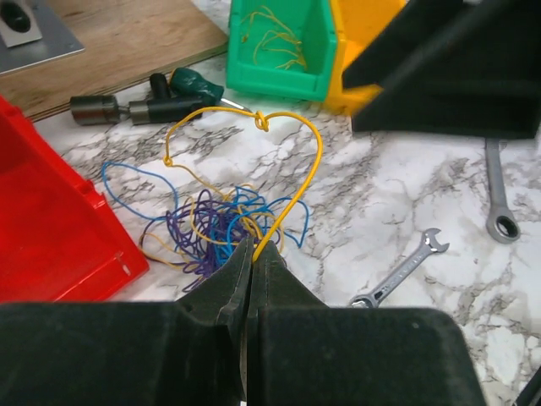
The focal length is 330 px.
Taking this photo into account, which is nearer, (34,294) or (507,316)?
(34,294)

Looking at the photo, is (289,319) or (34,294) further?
(34,294)

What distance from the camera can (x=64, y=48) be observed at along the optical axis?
1.199ft

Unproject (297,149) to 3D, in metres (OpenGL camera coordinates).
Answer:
(0.028, 0.067, -0.388)

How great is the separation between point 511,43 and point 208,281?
0.533 feet

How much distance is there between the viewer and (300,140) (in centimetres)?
39.6

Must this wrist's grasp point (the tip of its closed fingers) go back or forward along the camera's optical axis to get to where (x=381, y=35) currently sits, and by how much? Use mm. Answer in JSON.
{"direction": "forward", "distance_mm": 86}

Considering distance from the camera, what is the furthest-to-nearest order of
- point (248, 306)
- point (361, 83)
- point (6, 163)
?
point (6, 163), point (361, 83), point (248, 306)

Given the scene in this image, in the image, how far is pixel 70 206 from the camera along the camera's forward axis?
0.958 feet

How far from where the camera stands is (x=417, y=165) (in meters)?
0.42

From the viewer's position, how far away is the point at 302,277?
313 millimetres

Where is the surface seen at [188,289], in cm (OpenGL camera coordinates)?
(-7.3, -7.1, -28.5)

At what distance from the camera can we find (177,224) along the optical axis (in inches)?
12.05

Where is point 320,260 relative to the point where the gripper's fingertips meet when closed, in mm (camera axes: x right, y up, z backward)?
(54, -33, -176)

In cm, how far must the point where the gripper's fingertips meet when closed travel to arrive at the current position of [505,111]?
13.3

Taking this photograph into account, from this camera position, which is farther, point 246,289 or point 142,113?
point 142,113

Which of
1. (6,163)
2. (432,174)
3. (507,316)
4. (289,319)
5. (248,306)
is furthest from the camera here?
(432,174)

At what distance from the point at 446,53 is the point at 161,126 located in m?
0.29

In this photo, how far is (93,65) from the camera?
0.37 meters

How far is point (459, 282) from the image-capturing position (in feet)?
1.14

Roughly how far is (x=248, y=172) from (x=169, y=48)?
0.20m

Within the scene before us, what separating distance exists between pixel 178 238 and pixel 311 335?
285 millimetres

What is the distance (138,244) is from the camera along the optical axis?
11.58 inches

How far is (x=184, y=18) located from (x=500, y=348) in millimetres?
534

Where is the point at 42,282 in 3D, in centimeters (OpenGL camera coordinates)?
(-18.3, -6.0, -26.1)

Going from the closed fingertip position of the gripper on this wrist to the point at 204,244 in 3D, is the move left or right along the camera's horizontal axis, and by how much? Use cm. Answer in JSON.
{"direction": "left", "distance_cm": 5.3}

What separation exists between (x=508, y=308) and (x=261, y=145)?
317 mm
